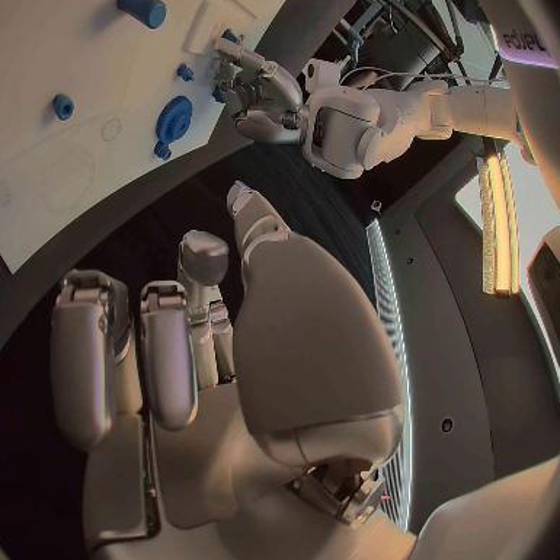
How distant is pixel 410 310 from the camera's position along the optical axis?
1466mm

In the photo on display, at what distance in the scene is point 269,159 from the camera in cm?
136.1

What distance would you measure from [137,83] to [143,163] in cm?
11.7

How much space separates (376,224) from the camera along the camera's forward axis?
8.155 feet

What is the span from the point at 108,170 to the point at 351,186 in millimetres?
2629

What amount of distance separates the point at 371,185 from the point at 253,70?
2631mm

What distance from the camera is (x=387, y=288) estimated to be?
5.848 ft

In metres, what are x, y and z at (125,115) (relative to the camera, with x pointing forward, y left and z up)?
(0.131, 0.155, 0.138)

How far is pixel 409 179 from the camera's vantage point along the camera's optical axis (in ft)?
7.35

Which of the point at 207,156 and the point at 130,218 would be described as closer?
the point at 130,218

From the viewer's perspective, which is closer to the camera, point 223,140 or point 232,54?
point 232,54

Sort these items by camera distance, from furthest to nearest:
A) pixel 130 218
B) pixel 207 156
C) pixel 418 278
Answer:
pixel 418 278
pixel 207 156
pixel 130 218

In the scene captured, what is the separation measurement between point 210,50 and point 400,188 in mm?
2879

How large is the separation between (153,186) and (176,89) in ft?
0.57

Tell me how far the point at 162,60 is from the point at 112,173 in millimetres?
125

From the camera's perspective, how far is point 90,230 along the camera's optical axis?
0.631 feet

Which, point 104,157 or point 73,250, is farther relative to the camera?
point 73,250

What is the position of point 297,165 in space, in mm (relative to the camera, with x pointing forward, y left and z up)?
(1725, -183, 862)

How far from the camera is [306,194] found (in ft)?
5.25

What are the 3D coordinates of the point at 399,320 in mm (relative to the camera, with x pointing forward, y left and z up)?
(1501, -1012, -279)

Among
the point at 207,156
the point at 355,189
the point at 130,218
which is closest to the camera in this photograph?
the point at 130,218

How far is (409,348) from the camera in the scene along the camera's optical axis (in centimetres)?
130.6

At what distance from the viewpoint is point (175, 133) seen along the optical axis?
0.21 m
